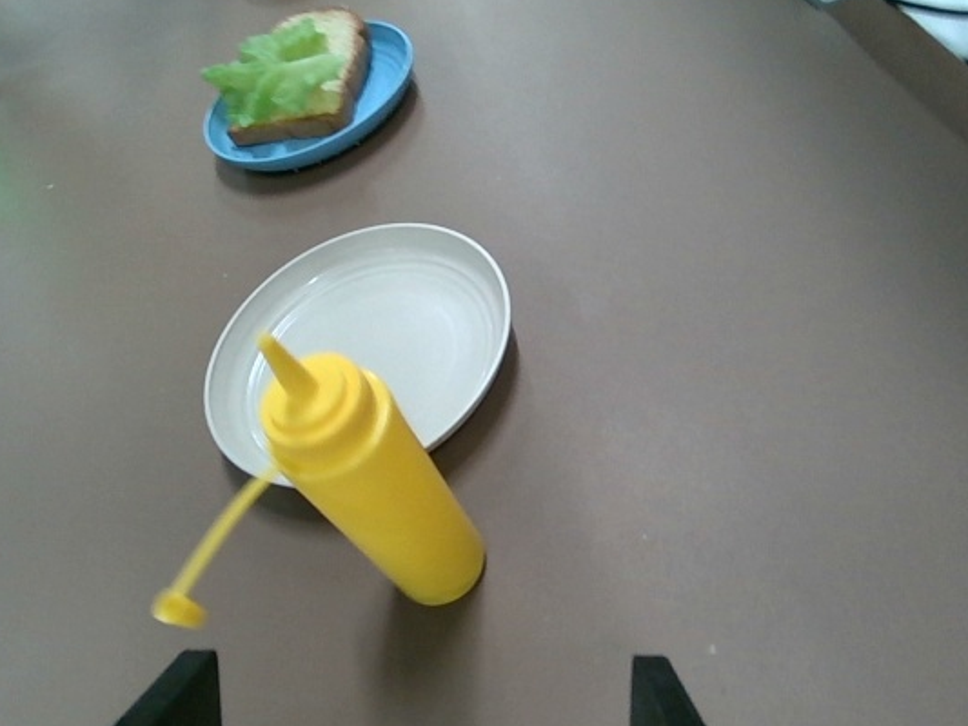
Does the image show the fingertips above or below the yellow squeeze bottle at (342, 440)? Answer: below
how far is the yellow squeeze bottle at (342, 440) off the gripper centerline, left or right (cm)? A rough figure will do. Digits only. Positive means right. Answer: -3
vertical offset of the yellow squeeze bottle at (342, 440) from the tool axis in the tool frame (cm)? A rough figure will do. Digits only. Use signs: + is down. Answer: -4
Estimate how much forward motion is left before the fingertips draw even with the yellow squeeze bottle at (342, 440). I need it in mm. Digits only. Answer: 67
